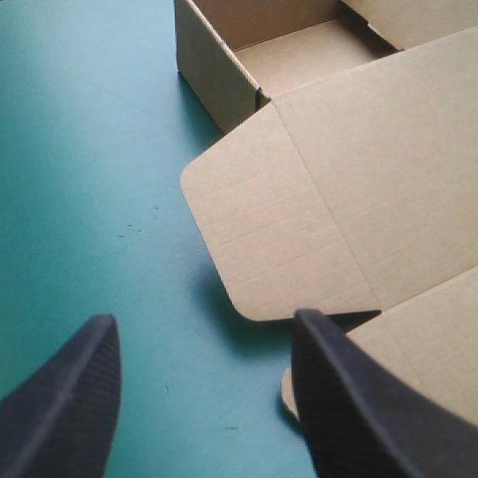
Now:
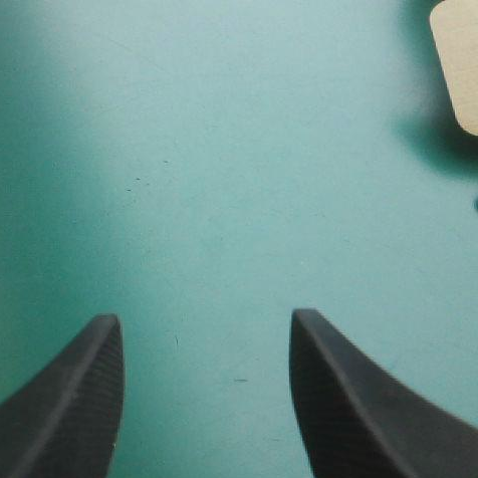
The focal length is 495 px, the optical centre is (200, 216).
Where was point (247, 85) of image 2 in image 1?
hidden
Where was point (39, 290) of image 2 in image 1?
[29, 340]
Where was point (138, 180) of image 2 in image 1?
[128, 228]
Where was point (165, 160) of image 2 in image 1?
[155, 208]
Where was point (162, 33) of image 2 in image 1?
[152, 83]
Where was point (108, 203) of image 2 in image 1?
[99, 251]
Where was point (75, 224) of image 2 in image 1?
[66, 272]
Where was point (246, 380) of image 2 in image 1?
[234, 431]
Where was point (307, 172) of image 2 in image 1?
hidden
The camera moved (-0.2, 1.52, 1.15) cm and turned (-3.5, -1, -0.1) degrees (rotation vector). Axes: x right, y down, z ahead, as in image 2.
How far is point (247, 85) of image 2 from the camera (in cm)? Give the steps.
Same point in image 1: hidden, so can't triangulate
Estimated depth ≈ 49.5 cm
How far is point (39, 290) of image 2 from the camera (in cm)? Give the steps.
Same point in image 1: (29, 340)
Lens distortion: small
Corrected for the turn = (29, 340) rotated by (3.5, 1, 0.1) degrees = (41, 307)
Disparity in y = 307 − 290 = 17 px
Pixels from centre = 307 − 216 = 91 px
Depth = (focal length × move down − pixels from centre × move ahead) / disparity = (495 × 1.52 − 91 × 1.15) / 17 = (752.4 − 104.65) / 17 = 647.75 / 17 = 38.1 cm
